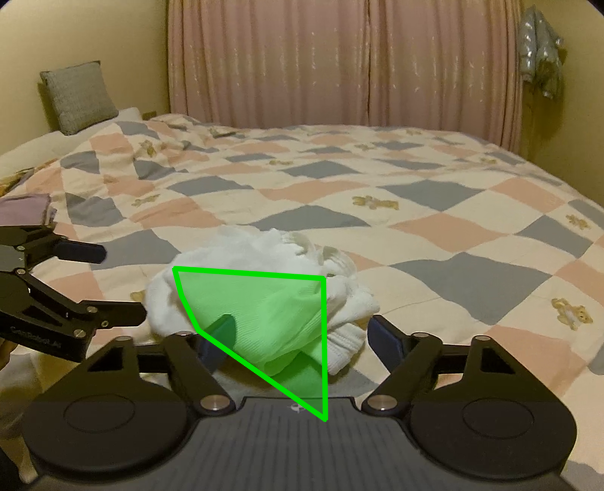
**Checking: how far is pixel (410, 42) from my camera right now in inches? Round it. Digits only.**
55

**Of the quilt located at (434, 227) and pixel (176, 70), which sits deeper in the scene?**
pixel (176, 70)

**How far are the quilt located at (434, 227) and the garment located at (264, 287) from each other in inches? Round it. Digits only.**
12

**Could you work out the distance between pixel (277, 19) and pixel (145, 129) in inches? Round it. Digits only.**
57

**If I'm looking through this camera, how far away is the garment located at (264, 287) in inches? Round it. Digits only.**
9

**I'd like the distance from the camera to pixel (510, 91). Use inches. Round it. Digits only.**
54

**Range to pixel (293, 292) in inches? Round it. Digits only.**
8

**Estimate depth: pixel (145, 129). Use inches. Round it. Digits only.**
32

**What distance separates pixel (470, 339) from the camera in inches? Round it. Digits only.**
8

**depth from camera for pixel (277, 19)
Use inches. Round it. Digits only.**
57

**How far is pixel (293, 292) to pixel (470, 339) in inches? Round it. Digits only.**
7

